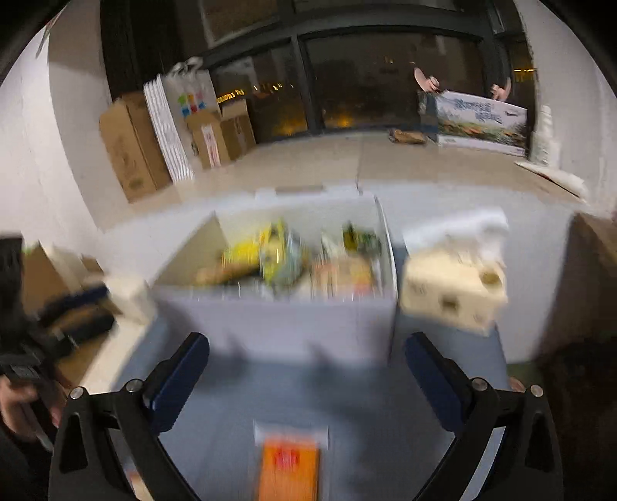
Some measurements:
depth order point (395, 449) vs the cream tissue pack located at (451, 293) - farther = The cream tissue pack located at (451, 293).
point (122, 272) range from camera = 77 cm.
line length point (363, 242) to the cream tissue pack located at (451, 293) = 14 cm.
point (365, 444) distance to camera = 18 cm.
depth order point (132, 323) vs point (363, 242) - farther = Point (132, 323).
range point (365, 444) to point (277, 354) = 15 cm.
